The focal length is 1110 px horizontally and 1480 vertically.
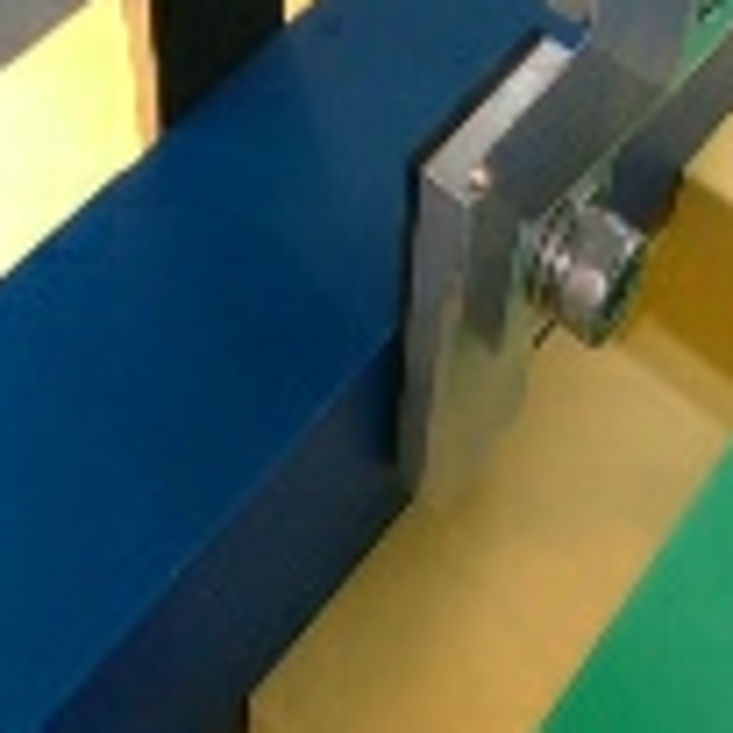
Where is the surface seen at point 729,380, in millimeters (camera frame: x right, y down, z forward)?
(62, 2, 200)

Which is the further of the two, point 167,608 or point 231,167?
point 231,167

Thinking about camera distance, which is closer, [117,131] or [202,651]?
[202,651]

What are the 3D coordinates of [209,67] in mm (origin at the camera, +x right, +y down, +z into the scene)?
(-20, -28, 145)

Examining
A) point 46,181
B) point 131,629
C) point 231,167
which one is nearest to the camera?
point 131,629

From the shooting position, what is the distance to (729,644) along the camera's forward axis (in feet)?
0.361

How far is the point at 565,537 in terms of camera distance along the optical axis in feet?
0.490

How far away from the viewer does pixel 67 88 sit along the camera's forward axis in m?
0.194

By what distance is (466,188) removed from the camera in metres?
0.107

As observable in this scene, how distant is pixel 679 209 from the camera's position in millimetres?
194

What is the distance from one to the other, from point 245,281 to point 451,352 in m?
0.024

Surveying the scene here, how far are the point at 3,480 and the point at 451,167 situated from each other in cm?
4.9

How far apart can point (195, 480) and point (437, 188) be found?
0.031 meters

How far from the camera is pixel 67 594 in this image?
102 millimetres

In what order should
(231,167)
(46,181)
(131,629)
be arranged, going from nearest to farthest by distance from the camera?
(131,629), (231,167), (46,181)

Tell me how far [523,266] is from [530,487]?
0.043 metres

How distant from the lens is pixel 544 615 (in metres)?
0.143

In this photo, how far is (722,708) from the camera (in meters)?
0.106

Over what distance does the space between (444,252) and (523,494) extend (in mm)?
49

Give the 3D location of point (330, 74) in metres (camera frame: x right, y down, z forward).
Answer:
(-0.005, -0.027, 0.144)

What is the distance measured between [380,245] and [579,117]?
2.5 cm

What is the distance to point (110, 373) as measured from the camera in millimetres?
116

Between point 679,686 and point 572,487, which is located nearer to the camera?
point 679,686
